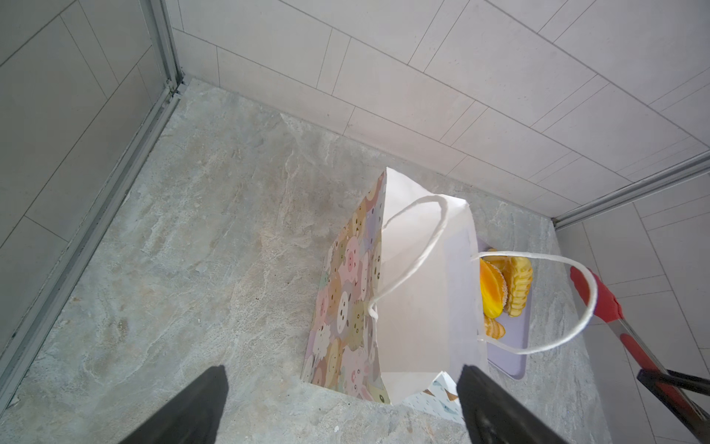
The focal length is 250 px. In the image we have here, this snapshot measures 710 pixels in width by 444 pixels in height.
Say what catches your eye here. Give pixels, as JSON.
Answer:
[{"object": "upright paper bag", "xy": [423, 299]}]

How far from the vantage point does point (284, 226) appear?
488 millimetres

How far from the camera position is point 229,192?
47.3 centimetres

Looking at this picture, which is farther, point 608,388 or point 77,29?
point 608,388

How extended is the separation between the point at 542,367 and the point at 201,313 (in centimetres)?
76.0

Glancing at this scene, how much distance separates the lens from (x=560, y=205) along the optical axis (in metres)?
0.794

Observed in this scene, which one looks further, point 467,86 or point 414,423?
point 467,86

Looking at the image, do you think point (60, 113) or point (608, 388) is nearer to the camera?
point (60, 113)

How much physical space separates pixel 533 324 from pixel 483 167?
419 millimetres

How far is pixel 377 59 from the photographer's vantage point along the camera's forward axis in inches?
21.22

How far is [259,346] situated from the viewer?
39.8cm

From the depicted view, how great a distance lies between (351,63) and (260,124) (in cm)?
24.1

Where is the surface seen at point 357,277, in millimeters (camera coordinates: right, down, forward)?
(16, 47, 292)

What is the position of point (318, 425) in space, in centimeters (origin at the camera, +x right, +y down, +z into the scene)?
(-3.9, 27.8, 38.9)

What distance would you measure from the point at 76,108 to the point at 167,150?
5.37 inches

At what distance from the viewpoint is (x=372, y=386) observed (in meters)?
0.194

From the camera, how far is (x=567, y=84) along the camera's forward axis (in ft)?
1.692

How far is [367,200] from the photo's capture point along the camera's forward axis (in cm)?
31.2
